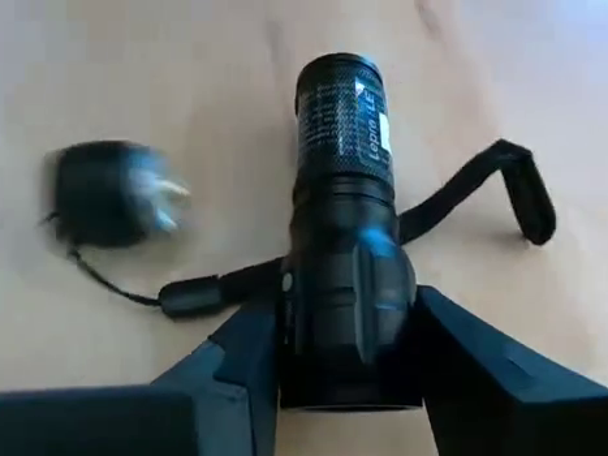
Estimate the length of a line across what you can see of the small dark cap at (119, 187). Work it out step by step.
Actual size ~ 2.7 cm
Edges: (119, 141), (119, 246)
Apparent size = 246 - 141 = 105 px
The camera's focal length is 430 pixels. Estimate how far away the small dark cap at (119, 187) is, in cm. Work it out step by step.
Depth = focal length * actual size / apparent size = 430 * 2.7 / 105 = 11.1 cm
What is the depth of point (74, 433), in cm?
3.6
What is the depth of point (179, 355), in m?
0.107
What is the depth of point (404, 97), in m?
0.152
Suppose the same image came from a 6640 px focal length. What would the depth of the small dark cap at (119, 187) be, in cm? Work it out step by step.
Depth = focal length * actual size / apparent size = 6640 * 2.7 / 105 = 170.7 cm
